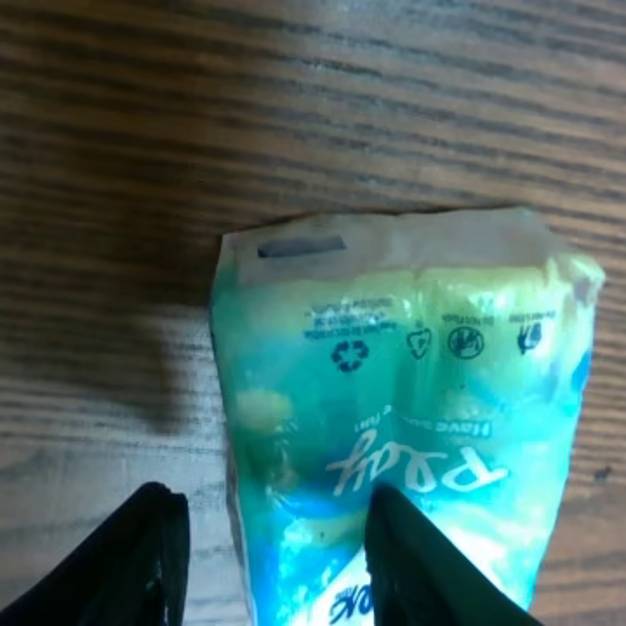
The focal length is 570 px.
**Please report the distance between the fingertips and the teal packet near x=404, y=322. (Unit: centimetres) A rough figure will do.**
4

